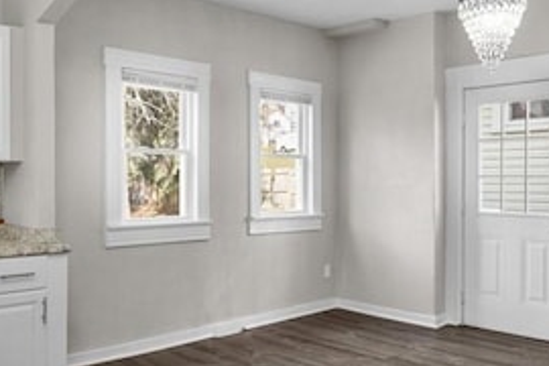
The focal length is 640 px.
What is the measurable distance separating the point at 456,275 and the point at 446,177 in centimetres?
82

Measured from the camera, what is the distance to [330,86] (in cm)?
615

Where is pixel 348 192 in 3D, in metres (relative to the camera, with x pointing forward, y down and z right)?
(6.15, 0.09, 0.66)

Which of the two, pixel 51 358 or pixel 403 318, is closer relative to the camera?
pixel 51 358

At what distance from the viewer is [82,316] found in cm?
414

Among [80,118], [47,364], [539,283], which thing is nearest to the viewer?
[47,364]

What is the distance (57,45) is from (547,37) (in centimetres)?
358

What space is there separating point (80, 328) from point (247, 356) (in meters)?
1.17

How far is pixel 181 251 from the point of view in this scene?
479 centimetres

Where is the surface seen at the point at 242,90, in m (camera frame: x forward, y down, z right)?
(5.30, -0.75, -0.28)

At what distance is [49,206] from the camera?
3.40 meters

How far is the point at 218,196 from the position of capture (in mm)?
5090

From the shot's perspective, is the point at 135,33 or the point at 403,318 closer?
the point at 135,33

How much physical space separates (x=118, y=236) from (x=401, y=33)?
10.0ft

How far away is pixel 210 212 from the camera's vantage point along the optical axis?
500 centimetres

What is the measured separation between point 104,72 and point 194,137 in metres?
0.92

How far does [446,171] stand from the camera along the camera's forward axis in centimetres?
565

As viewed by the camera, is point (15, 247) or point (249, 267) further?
point (249, 267)

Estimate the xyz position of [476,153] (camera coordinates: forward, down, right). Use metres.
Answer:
(5.57, -0.23, 1.62)

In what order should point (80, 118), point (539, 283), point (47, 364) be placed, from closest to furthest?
point (47, 364) → point (80, 118) → point (539, 283)

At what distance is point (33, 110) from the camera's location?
3.43 meters

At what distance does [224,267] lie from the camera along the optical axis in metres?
5.12

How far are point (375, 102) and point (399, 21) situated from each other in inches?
28.2
